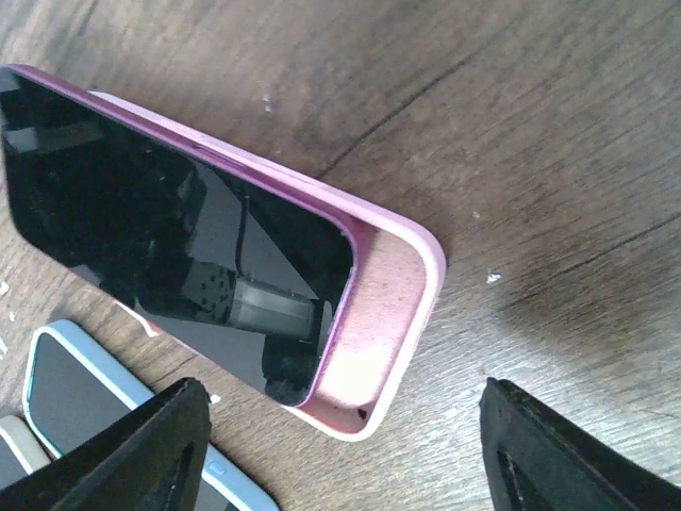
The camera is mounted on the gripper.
1. Viewed in portrait after an anticlockwise quarter-turn, does the purple phone lie toward the bottom or top?
bottom
2. Does the right side of the frame lie nearer to the purple phone than the left side does?
no
